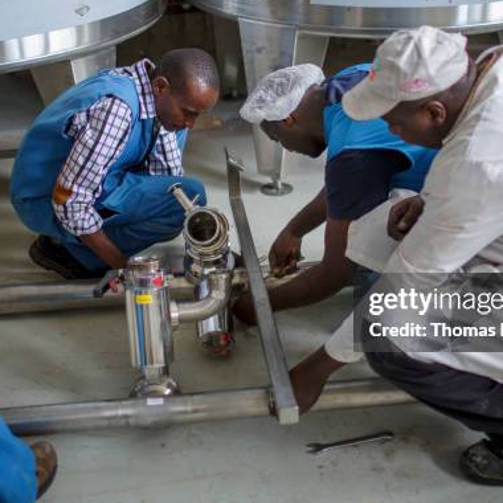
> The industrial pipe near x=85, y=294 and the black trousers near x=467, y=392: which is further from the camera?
industrial pipe
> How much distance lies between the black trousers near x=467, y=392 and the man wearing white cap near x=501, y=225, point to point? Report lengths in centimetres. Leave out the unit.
41.8
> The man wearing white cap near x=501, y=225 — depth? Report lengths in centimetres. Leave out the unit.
264.4
